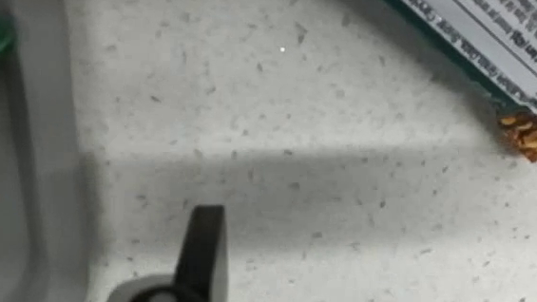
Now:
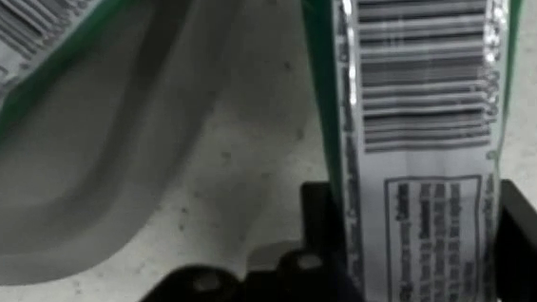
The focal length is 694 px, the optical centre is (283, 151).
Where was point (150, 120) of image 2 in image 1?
[43, 199]
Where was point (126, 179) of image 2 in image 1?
[51, 258]
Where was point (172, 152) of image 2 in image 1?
[78, 219]
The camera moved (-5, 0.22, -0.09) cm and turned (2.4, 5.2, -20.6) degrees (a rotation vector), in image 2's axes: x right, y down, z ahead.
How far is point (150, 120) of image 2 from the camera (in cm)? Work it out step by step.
Match in image 1: (43, 199)
Lens distortion: small
With the camera's turn undone = (43, 199) rotated by (-2.4, -5.2, 20.6) degrees = (-36, 127)
Parallax in x = -36 - 150 = -186 px
Pixels from centre = -36 - 283 = -319 px
Depth = (focal length * move right - pixels from centre * move ahead) / parallax = (694 * (-5) - (-319) * (-0.09)) / (-186) = (-3470 - 28.71) / (-186) = -3498.71 / (-186) = 18.8 cm
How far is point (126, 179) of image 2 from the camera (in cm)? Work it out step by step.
Match in image 1: (51, 258)
Lens distortion: small
With the camera's turn undone = (51, 258) rotated by (-2.4, -5.2, 20.6) degrees = (-51, 188)
Parallax in x = -51 - 126 = -177 px
Pixels from centre = -51 - 283 = -334 px
Depth = (focal length * move right - pixels from centre * move ahead) / parallax = (694 * (-5) - (-334) * (-0.09)) / (-177) = (-3470 - 30.06) / (-177) = -3500.06 / (-177) = 19.8 cm
